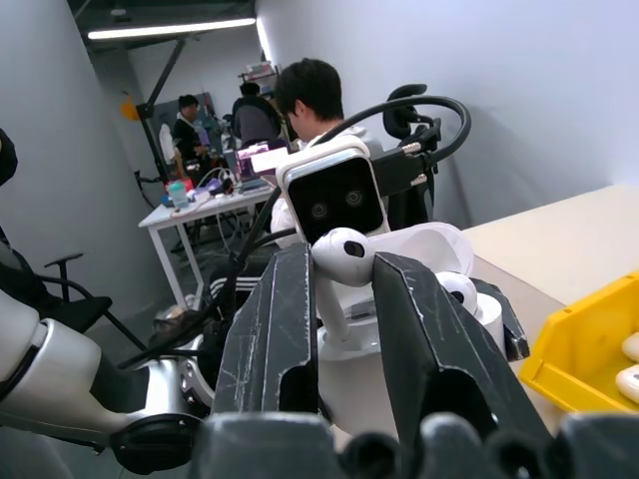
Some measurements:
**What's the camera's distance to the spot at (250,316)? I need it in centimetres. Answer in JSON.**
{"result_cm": 6.9}

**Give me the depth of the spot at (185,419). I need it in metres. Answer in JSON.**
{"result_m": 0.273}

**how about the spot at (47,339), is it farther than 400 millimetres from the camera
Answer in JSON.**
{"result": false}

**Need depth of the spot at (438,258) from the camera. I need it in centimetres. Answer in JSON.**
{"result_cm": 12.0}

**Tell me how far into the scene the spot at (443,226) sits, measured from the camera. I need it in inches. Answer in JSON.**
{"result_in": 4.7}

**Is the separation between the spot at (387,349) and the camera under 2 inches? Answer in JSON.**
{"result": false}

